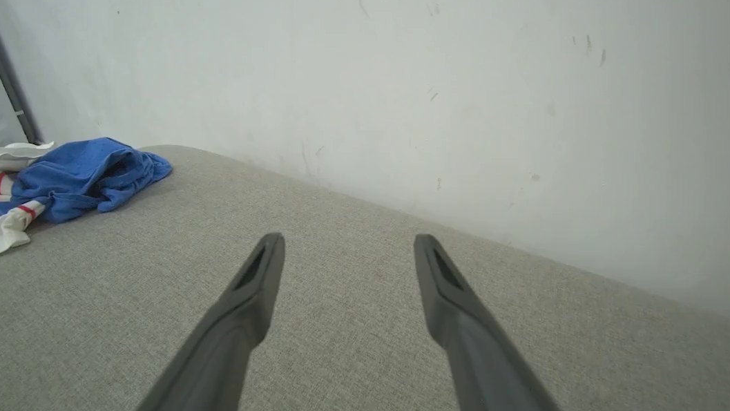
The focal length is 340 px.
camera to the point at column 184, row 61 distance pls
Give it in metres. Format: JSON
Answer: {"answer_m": 0.68}
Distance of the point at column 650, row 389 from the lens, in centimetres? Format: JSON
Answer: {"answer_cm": 24}
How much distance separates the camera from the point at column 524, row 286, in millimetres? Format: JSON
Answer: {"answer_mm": 326}
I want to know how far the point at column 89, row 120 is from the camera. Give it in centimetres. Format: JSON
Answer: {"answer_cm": 103}
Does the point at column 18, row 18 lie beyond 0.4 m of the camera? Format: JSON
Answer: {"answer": true}
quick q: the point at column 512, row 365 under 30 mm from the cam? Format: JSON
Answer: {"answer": false}
